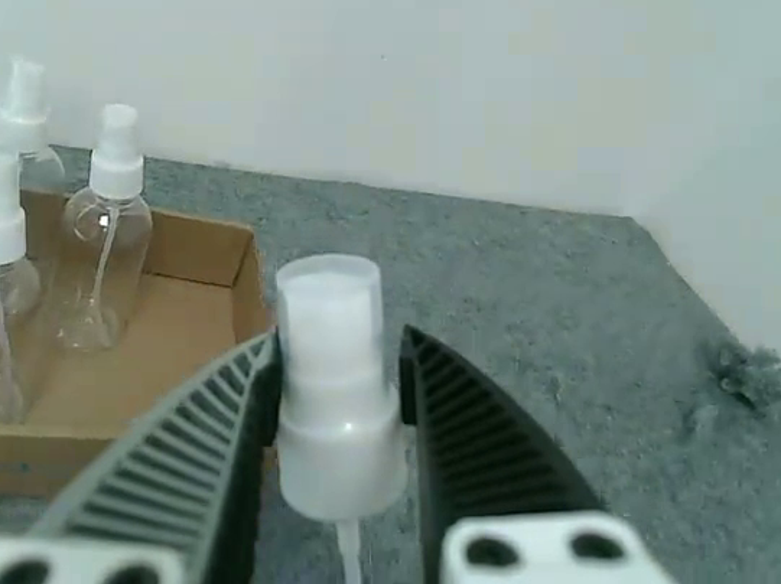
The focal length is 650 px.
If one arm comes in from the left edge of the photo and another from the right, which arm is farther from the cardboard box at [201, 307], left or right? Right.
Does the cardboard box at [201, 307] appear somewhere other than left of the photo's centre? No.
